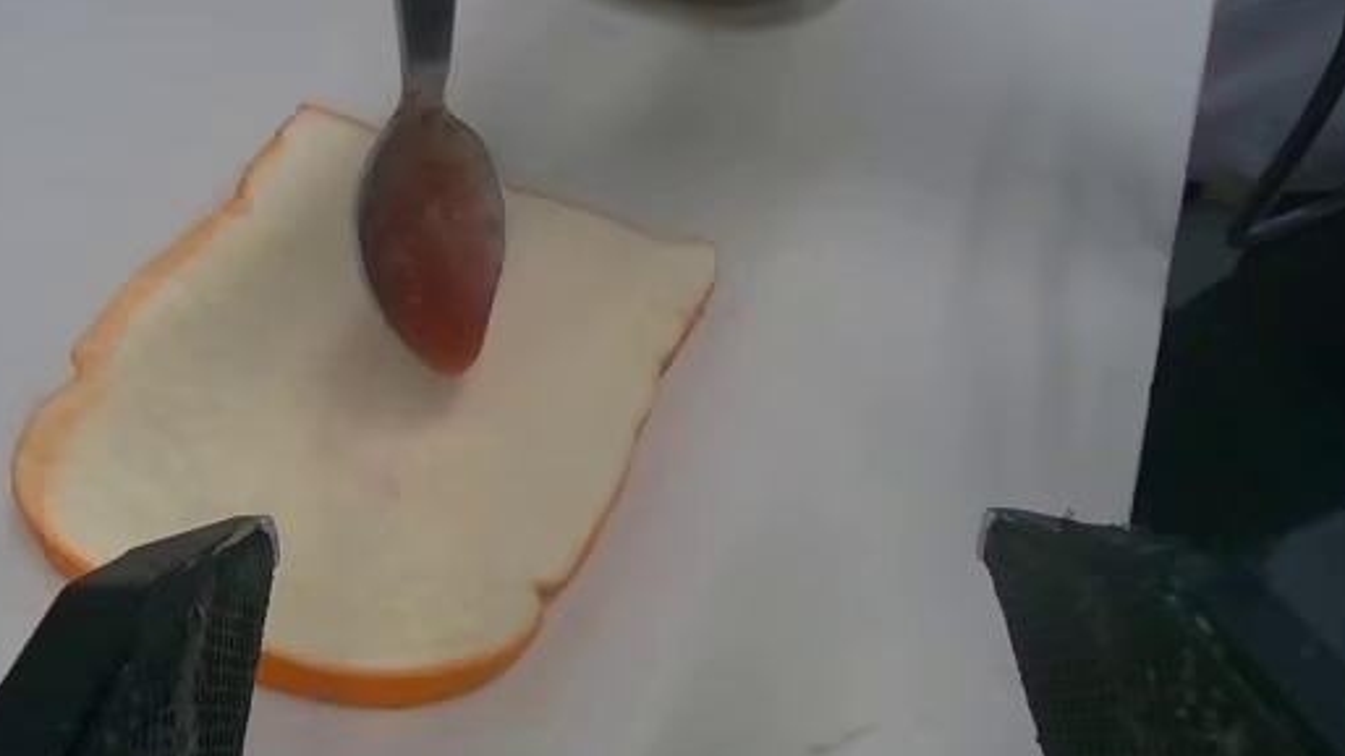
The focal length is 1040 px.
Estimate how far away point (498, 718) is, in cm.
17.1
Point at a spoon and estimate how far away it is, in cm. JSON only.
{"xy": [451, 304], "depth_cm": 18.6}
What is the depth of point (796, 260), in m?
0.264
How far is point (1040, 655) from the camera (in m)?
0.092
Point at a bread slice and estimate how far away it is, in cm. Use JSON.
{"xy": [438, 503], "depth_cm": 18.8}
